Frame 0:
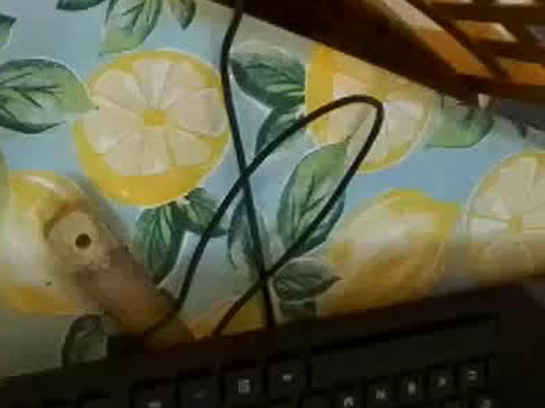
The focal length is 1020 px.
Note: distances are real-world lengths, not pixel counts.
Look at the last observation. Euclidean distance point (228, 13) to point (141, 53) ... 5 centimeters
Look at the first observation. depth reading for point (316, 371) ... 53 centimeters
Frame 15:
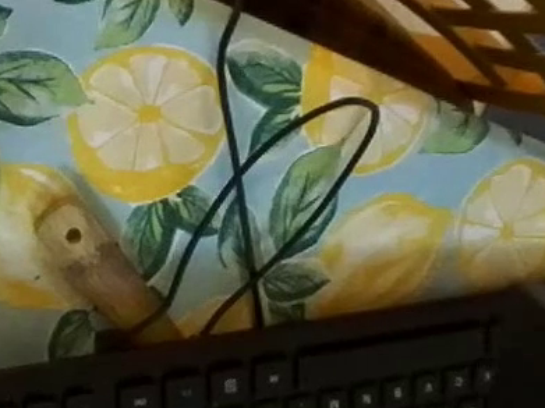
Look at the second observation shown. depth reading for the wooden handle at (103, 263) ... 48 centimeters
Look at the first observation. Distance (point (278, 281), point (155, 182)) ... 9 centimeters
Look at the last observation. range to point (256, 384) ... 51 centimeters
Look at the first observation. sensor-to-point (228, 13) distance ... 49 centimeters
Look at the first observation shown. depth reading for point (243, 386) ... 51 centimeters
